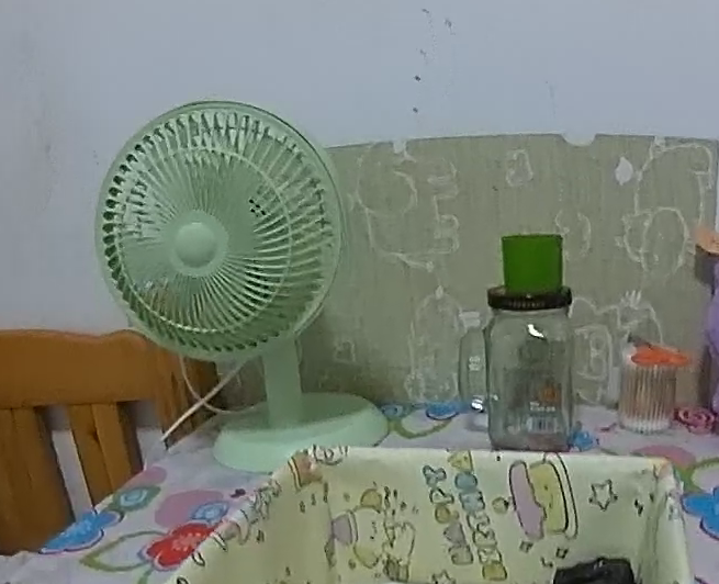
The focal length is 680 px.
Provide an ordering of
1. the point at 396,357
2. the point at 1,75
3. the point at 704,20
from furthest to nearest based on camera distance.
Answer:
1. the point at 1,75
2. the point at 396,357
3. the point at 704,20

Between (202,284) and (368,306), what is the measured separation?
0.250 meters

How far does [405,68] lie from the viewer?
2.249 ft

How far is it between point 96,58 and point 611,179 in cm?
63.2

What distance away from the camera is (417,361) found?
72.9 centimetres

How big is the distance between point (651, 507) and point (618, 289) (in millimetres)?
403

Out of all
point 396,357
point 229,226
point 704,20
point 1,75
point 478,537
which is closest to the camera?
point 478,537

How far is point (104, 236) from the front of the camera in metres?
0.561

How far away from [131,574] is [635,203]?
56.0 cm

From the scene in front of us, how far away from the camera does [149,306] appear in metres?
0.551

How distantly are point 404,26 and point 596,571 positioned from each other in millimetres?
576

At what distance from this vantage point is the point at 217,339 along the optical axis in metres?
0.557

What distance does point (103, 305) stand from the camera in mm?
839

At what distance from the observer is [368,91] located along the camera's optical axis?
701 millimetres

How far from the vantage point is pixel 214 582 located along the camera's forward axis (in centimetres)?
25.6

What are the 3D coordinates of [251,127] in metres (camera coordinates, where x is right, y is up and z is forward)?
(-0.084, 0.129, 0.511)

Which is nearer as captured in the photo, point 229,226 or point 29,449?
point 229,226

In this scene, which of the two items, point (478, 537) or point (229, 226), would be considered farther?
point (229, 226)

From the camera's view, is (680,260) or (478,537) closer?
(478,537)

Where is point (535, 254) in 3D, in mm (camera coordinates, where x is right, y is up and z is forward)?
(142, 34, 545)

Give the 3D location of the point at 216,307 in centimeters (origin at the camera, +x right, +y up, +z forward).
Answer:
(-11.3, -0.9, 53.4)

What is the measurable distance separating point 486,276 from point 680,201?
21.2 centimetres

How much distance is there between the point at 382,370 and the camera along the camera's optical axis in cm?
74.2
